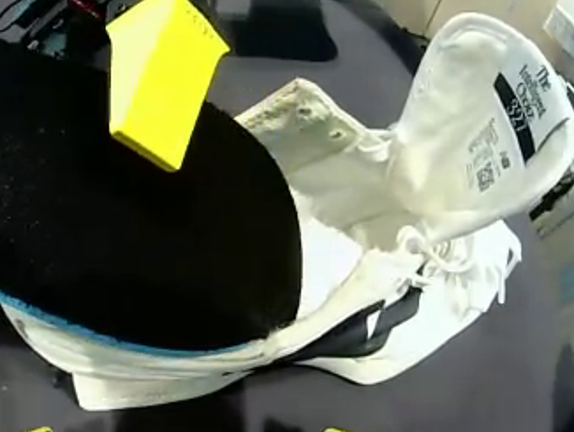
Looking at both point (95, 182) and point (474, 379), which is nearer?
point (95, 182)

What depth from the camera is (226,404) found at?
172mm

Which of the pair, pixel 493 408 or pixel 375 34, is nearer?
pixel 493 408

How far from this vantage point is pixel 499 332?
251mm

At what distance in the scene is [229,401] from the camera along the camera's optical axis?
17.4cm

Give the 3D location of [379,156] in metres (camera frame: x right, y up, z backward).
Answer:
(0.041, 0.027, -0.158)

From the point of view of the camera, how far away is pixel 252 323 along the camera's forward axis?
0.107 metres

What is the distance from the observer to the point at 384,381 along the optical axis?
0.204 m

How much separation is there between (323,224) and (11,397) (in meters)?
0.194

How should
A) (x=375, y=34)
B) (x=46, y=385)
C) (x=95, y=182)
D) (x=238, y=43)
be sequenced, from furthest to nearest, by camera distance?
(x=375, y=34), (x=238, y=43), (x=46, y=385), (x=95, y=182)

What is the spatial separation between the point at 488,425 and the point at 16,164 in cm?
29.2

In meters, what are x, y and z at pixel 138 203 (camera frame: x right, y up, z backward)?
(-0.034, 0.004, -0.081)

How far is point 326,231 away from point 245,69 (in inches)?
8.15

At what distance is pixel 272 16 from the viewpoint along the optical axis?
1.381 feet

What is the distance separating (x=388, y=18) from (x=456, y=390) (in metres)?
0.532

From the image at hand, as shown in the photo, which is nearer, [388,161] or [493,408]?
[388,161]

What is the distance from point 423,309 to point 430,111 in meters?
0.093

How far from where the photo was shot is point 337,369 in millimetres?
185

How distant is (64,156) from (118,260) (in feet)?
0.084

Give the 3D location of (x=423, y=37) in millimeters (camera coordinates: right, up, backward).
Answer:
(1009, 1258, -2279)

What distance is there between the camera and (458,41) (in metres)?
0.113

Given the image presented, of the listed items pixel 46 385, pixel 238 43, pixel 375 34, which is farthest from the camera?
pixel 375 34

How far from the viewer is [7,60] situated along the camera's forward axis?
2.35 inches
